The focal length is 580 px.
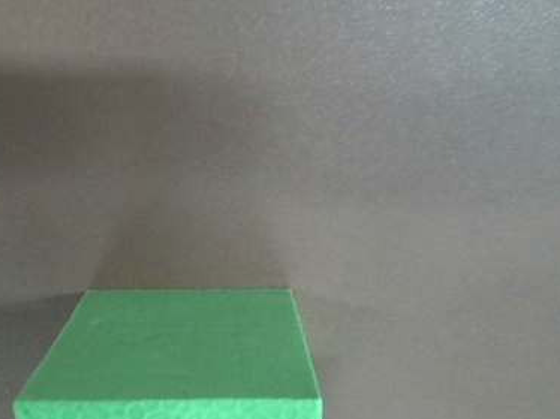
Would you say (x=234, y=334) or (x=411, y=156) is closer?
(x=234, y=334)

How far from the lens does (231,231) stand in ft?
0.527

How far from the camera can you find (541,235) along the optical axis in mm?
171

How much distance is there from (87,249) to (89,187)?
0.058 ft

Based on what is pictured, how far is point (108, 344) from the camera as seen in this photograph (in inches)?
4.91

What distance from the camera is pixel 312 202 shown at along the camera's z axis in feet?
0.529

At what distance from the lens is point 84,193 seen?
0.501ft

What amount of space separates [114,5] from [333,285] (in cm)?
9.6

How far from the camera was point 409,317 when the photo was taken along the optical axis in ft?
0.569

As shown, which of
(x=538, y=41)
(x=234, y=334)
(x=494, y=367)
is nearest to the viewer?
(x=234, y=334)

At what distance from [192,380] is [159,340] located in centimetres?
2.0

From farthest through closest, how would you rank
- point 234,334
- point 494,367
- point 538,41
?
point 494,367 > point 538,41 > point 234,334

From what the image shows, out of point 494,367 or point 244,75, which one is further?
point 494,367

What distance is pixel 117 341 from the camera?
4.98 inches

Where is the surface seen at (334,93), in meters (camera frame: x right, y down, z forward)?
(0.014, -0.030, 0.154)

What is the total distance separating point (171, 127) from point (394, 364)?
0.315 feet

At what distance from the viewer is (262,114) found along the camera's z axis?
15.3cm

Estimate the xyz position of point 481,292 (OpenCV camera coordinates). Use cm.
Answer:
(5.8, 2.4, 17.4)

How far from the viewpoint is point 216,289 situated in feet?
0.537

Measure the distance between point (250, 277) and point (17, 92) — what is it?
80 mm

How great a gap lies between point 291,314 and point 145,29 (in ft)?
0.266

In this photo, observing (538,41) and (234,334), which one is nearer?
(234,334)

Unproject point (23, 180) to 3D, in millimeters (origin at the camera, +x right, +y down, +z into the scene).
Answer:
(-69, -8, 150)
